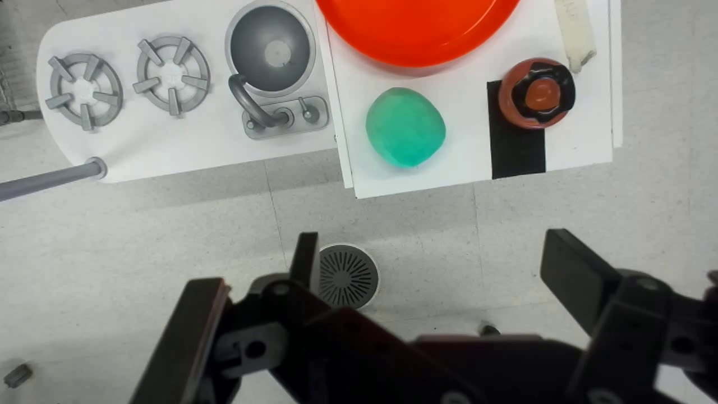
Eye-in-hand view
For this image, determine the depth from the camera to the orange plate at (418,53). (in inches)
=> About 13.9 inches.
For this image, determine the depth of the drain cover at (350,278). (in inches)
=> About 49.8 inches.
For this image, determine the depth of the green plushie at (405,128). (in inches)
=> About 12.8 inches.
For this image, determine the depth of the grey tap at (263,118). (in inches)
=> About 24.0 inches.
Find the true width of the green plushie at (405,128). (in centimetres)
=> Around 6.5 centimetres, I'd say.
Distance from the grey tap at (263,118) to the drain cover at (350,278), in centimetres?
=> Close to 75.6 centimetres.
